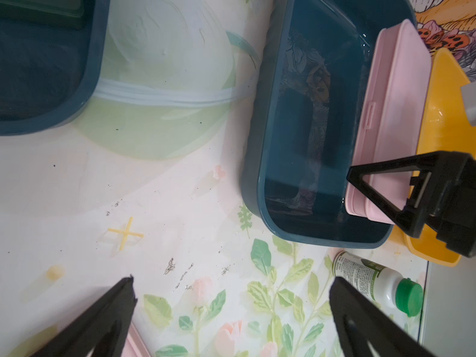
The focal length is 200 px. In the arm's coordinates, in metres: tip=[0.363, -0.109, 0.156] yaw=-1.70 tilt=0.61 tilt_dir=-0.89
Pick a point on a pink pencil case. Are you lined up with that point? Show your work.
Pink pencil case: pixel (390, 122)
Going straight down, the gripper lands at: (178, 218)
Gap right in the image ≈ 0.219 m
Gap up in the image ≈ 0.101 m
Image right, in the arm's axes = (cos(yaw), sin(yaw)) = (cos(-1.70), sin(-1.70)) = (-0.129, -0.992)
Image up, in the arm's axes = (-sin(yaw), cos(yaw)) = (0.992, -0.129)
Move = gap right × image right + gap up × image up = 0.219 × (-0.129, -0.992) + 0.101 × (0.992, -0.129) = (0.072, -0.230) m
Goal = tip + move = (0.363, -0.109) + (0.072, -0.230) = (0.435, -0.339) m
Distance to move = √(0.072² + (-0.230)²) = 0.241 m
Lined up (within 0.02 m)? 0.241 ≥ 0.02, so no
